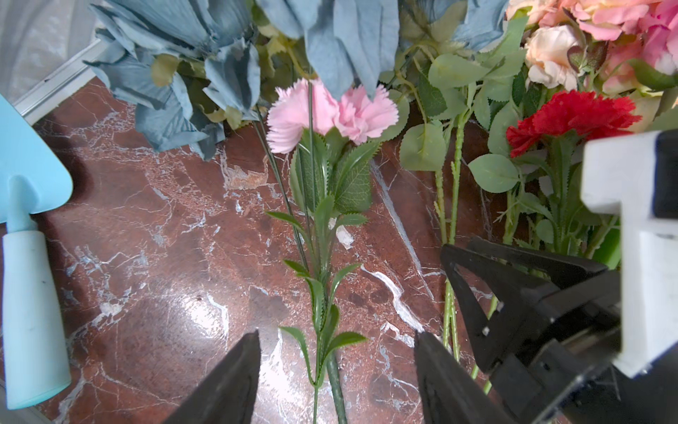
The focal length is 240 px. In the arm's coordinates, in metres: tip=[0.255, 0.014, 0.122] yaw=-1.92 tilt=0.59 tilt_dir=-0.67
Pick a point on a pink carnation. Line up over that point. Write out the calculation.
Pink carnation: pixel (330, 114)
Spot straight below the gripper: (310, 284)
Gap right in the picture ≈ 0.001 m
Gap up in the picture ≈ 0.102 m
Picture right, in the arm's axes = (cos(yaw), sin(yaw)) = (cos(-1.92), sin(-1.92)) = (-0.342, -0.940)
Picture up, in the arm's axes = (-sin(yaw), cos(yaw)) = (0.940, -0.342)
Move = gap right · picture right + gap up · picture up = 0.001 · (-0.342, -0.940) + 0.102 · (0.940, -0.342) = (0.096, -0.036) m
Goal = tip + move = (0.255, 0.014) + (0.096, -0.036) = (0.351, -0.022) m
Distance to move = √(0.096² + (-0.036)²) = 0.103 m
Lined up to begin with (within 0.02 m)? 0.103 ≥ 0.02, so no
